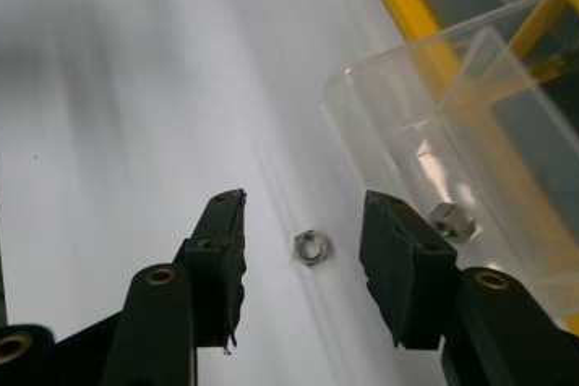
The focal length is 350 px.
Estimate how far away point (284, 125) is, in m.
0.264
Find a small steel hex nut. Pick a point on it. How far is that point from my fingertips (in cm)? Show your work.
Where the fingertips would meet: at (296, 211), depth ≈ 11.2 cm
Small steel hex nut: at (312, 247), depth ≈ 23.2 cm
Ahead = object depth - fingertip depth = 23.2 - 11.2 = 12.0 cm
Right of the fingertips ≈ 2.0 cm
Down from the fingertips ≈ 3.0 cm
Total distance = sqrt(ahead^2 + right^2 + down^2) = sqrt(12.0^2 + 2.0^2 + 3.0^2) = 12.5 cm
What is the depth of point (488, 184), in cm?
22.7
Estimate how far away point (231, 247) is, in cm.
7.9
